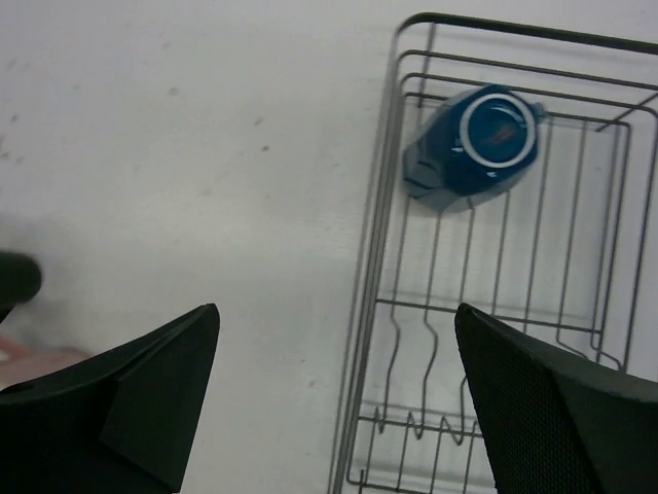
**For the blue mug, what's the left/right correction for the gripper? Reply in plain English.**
The lateral shift required before the jaws line up with the blue mug is 8.9 cm to the right.

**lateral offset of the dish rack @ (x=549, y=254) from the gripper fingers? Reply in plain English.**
Taken left-right from the claw, the dish rack is located 20.7 cm to the right.

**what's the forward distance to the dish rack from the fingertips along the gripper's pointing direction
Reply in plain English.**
To be level with the dish rack, the gripper must still advance 16.7 cm.

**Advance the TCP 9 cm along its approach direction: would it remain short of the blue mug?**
Yes.

